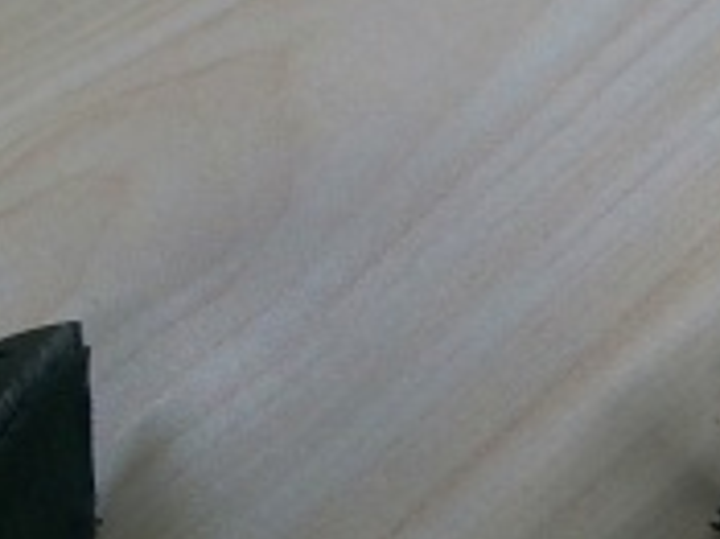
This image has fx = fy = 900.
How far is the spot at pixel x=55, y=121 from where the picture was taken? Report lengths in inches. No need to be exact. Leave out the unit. 5
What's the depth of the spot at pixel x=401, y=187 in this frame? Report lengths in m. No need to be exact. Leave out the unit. 0.13
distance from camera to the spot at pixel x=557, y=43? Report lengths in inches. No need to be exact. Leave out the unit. 5
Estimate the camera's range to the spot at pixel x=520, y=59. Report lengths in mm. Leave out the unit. 133
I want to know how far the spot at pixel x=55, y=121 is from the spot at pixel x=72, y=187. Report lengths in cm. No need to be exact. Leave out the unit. 1
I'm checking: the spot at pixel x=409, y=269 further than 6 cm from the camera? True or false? true
